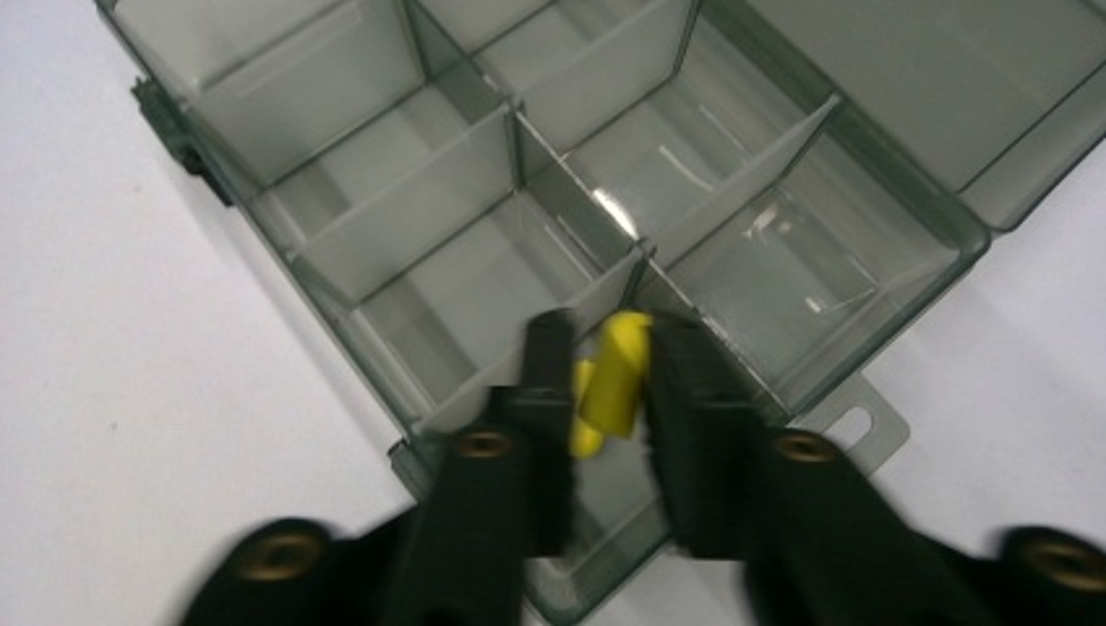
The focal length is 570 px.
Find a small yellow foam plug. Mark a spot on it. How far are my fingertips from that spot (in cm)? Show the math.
Where the fingertips would meet: pixel (597, 346), depth ≈ 11.2 cm
Small yellow foam plug: pixel (609, 410), depth ≈ 8.7 cm
Forward = object depth - fingertip depth = 8.7 - 11.2 = -2.5 cm
Right of the fingertips ≈ 0.0 cm
Down from the fingertips ≈ 0.9 cm
Distance = sqrt(forward^2 + right^2 + down^2) = sqrt((-2.5)^2 + 0.0^2 + 0.9^2) = 2.7 cm
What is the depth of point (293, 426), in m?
0.158
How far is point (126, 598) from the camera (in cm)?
14.7
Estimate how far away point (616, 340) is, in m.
0.090
